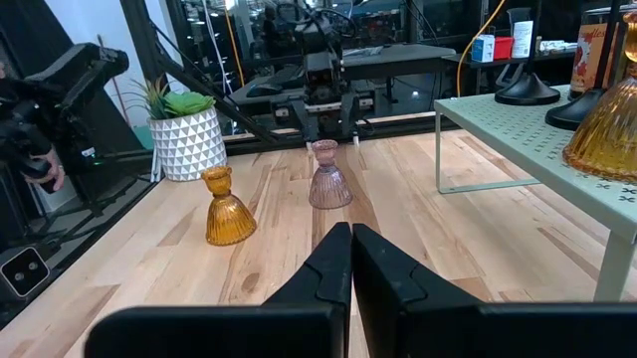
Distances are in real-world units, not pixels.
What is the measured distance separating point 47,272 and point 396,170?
20.50 inches

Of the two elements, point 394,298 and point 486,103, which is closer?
point 394,298

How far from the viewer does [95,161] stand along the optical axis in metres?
0.791

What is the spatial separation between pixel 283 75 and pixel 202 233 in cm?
103.9

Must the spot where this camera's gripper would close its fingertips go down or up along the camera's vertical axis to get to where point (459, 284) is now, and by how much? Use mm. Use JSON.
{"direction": "down", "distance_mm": 86}

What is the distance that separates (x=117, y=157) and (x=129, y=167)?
0.207 feet

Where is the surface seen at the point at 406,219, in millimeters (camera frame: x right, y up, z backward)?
(105, -52, -439)

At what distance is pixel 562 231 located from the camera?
1.242 ft

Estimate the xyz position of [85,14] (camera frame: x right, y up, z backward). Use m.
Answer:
(-1.863, 1.271, -2.441)

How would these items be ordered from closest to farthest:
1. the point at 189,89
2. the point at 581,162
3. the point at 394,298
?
the point at 394,298 < the point at 581,162 < the point at 189,89

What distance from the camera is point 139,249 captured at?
442mm

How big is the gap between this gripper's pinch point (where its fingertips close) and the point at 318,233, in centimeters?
32.7

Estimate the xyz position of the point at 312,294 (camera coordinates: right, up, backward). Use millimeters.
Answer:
(-3, -21, -60)

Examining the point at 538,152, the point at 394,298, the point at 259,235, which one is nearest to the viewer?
the point at 394,298

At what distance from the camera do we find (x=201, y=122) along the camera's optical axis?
2.087 feet

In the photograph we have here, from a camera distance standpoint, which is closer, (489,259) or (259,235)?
(489,259)

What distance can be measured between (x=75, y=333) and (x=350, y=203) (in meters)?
0.356

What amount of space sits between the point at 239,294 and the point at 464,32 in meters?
3.126

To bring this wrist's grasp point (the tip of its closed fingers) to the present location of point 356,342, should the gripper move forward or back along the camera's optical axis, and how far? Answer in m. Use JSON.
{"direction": "forward", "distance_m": 0.164}

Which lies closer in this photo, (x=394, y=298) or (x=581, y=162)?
(x=394, y=298)

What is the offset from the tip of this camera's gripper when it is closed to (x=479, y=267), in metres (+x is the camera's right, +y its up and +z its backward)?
(0.148, -0.073, -0.231)

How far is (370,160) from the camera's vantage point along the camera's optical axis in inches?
25.51

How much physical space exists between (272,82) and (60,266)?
1.005m

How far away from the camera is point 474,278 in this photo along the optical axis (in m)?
0.327

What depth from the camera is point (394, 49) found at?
1.246m

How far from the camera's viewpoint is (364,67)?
3.521 ft

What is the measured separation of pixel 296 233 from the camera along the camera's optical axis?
437 mm
